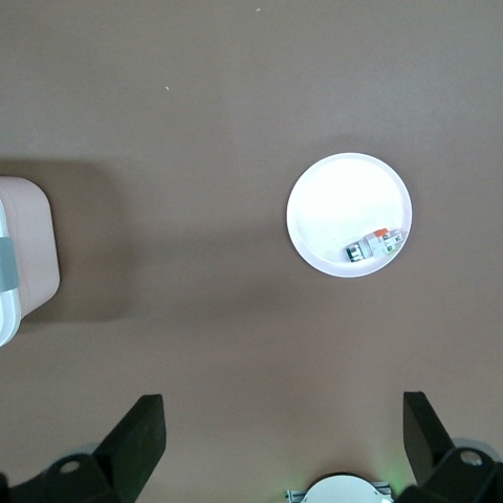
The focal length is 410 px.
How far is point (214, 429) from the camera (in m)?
0.70
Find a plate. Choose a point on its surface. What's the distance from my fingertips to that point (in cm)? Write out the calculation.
Where the fingertips would meet: pixel (283, 400), depth: about 16.4 cm
Plate: pixel (348, 196), depth: about 60.7 cm
Forward = object depth - fingertip depth = 60.7 - 16.4 = 44.3 cm
Right of the fingertips: about 6.7 cm
Down from the fingertips: about -14.4 cm
Distance = sqrt(forward^2 + right^2 + down^2) = sqrt(44.3^2 + 6.7^2 + (-14.4)^2) = 47.1 cm
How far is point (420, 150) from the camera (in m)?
0.59
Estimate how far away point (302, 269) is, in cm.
63.5
